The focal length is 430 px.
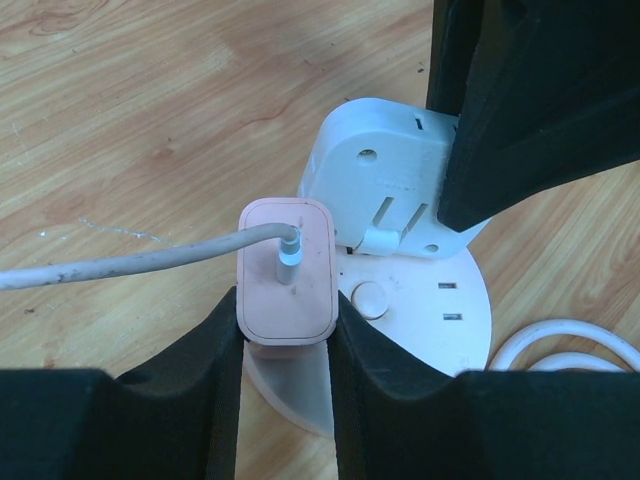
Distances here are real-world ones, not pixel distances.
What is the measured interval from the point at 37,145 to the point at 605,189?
0.298 meters

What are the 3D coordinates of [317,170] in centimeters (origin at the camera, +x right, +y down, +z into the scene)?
(-0.1, -2.1, 13.4)

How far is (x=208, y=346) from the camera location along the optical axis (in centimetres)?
9.1

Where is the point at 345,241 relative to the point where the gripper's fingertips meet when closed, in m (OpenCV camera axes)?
(0.019, -0.019, 0.010)

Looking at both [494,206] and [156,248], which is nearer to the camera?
[494,206]

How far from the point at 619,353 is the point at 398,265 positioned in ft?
0.414

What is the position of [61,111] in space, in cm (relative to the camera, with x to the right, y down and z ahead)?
(-12.4, -6.2, 19.9)

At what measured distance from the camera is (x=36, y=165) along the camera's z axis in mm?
187

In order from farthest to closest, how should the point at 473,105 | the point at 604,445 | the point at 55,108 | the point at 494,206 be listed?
1. the point at 55,108
2. the point at 494,206
3. the point at 473,105
4. the point at 604,445

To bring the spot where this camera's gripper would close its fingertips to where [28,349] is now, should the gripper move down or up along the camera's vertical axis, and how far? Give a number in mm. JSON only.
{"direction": "down", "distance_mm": 23}

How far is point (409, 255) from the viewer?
6.74 inches

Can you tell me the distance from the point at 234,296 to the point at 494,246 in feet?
0.483

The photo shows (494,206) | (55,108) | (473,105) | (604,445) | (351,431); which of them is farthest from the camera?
(55,108)

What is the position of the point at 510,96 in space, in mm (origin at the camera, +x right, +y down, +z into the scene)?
(42, -32, 98)

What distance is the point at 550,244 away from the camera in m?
0.230

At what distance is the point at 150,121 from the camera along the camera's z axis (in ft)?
0.680

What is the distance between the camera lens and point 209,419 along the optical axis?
6.6 centimetres

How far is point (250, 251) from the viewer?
11.8 centimetres

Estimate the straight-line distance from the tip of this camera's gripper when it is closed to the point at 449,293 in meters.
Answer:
0.064

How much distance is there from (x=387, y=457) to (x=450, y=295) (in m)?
0.120

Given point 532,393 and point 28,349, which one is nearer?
point 532,393

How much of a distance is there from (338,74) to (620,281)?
0.185 meters

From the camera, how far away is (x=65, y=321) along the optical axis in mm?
166

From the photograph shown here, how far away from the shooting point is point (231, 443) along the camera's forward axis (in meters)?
0.090

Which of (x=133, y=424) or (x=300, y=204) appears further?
(x=300, y=204)

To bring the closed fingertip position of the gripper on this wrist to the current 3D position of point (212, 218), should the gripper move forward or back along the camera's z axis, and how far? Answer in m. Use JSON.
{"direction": "forward", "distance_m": 0.047}

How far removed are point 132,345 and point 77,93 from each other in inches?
5.03
